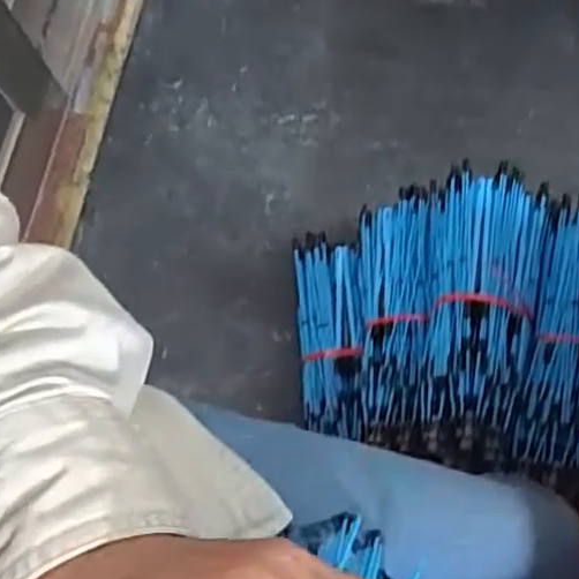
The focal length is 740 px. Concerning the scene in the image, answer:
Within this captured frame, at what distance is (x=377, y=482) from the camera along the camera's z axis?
0.464 m

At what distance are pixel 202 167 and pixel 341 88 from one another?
24.5 cm

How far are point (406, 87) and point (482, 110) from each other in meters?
0.126

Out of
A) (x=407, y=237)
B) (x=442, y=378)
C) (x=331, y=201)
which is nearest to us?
(x=442, y=378)

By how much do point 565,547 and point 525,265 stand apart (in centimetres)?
39.5

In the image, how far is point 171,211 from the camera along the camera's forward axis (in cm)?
112.2

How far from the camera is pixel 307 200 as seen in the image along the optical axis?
1147mm

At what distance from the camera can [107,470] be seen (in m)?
0.238

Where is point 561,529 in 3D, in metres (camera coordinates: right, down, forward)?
(0.178, 0.157, 0.451)

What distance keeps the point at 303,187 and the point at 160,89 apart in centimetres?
28.0

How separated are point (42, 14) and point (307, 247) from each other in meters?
0.591

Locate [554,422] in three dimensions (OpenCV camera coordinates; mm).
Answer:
(274, 137, 725)

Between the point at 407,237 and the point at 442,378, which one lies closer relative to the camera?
the point at 442,378

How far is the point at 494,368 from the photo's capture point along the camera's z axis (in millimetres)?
733

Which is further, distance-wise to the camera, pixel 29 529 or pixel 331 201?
pixel 331 201

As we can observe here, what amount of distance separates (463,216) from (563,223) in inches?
4.47

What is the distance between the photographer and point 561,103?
1158 millimetres

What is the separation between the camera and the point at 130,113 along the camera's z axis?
1.241m

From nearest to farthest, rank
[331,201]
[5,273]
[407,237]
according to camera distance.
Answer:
[5,273] → [407,237] → [331,201]

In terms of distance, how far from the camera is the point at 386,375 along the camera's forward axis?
2.769 feet

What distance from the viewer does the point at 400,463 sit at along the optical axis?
47.3 centimetres

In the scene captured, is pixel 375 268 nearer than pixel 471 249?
No

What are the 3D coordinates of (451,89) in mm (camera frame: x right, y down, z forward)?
(262, -315, 1203)
